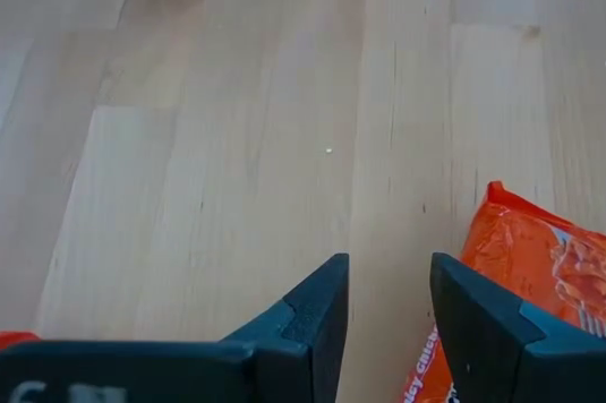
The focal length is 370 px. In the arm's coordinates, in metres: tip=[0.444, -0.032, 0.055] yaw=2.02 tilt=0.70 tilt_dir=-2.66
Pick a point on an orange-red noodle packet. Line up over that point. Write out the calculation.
Orange-red noodle packet: pixel (578, 283)
Where the gripper would land: (382, 288)
Error right in the image ≈ 0.070 m
Error up in the image ≈ -0.003 m
Image right, in the arm's axes = (cos(yaw), sin(yaw)) = (cos(2.02), sin(2.02)) = (-0.434, 0.901)
Image up, in the arm's axes = (-sin(yaw), cos(yaw)) = (-0.901, -0.434)
Move = error right * image right + error up * image up = 0.070 * (-0.434, 0.901) + (-0.003) * (-0.901, -0.434) = (-0.028, 0.064) m
Target = tip + move = (0.444, -0.032) + (-0.028, 0.064) = (0.416, 0.032) m
Distance to move = sqrt((-0.028)^2 + 0.064^2) = 0.070 m
Already lined up (within 0.02 m)? 0.070 >= 0.02, so no
